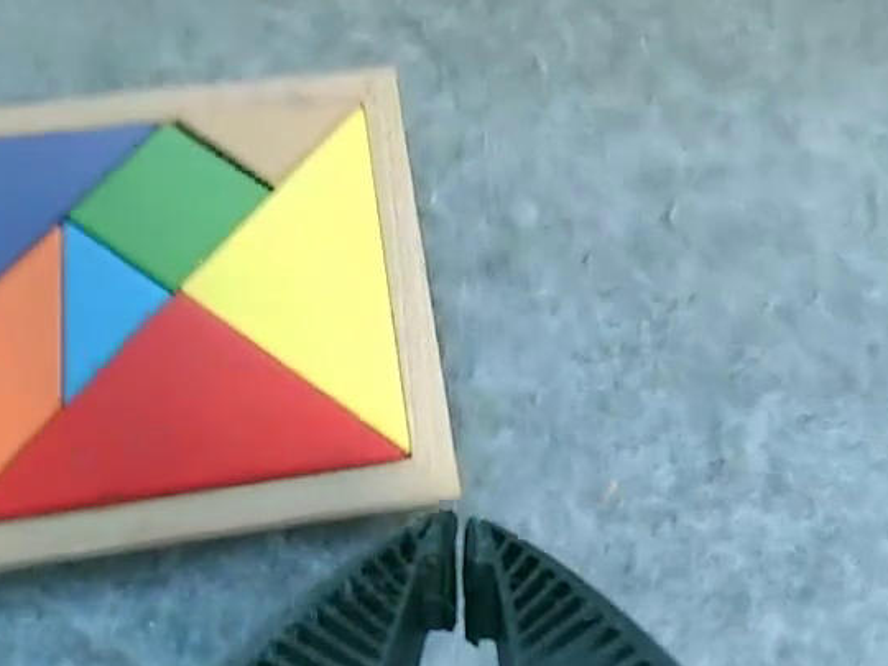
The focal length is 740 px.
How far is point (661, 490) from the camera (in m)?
0.180
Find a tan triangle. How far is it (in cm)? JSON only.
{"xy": [267, 135], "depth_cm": 19.3}
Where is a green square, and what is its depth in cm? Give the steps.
Location: (175, 201)
Edges: (120, 254), (216, 154)
Apparent size = sqrt((216 - 120)**2 + (254 - 154)**2) = 139 px
True size ~ 3.5 cm
Depth = focal length * true size / apparent size = 740 * 3.5 / 139 = 18.6 cm
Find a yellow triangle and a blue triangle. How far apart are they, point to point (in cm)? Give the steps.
Yellow triangle: pixel (296, 280), depth ~ 18.0 cm
Blue triangle: pixel (109, 296), depth ~ 17.5 cm
Gap in the image plane ~ 4.3 cm
Depth gap = 18.0 - 17.5 = 0.5 cm
Total distance = sqrt(gap in the image plane**2 + depth gap**2) = sqrt(4.3**2 + 0.5**2) = 4.3 cm
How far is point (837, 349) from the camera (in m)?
0.195
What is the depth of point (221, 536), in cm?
17.0
